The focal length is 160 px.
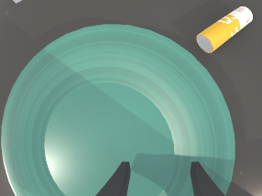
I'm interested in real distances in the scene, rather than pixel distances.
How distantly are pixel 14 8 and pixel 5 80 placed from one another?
0.338ft

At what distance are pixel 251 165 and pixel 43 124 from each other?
0.181 m

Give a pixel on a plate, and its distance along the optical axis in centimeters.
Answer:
(111,121), 11.7 centimeters

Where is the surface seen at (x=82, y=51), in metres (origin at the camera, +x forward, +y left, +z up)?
(0.117, 0.038, 0.035)

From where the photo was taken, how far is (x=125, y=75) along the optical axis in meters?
0.118

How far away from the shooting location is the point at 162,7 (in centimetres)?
13.3

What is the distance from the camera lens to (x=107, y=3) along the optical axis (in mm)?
139

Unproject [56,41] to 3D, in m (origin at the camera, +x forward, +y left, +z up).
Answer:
(0.114, 0.060, 0.044)

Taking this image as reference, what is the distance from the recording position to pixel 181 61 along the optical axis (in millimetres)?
103

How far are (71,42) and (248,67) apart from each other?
0.151 m

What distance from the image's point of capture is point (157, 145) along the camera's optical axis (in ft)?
0.363

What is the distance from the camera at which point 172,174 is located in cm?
10.6

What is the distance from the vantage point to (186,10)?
0.130m

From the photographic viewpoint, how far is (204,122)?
0.100m

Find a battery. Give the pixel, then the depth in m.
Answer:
(223, 29), 0.105 m

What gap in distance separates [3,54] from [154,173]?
20.3cm
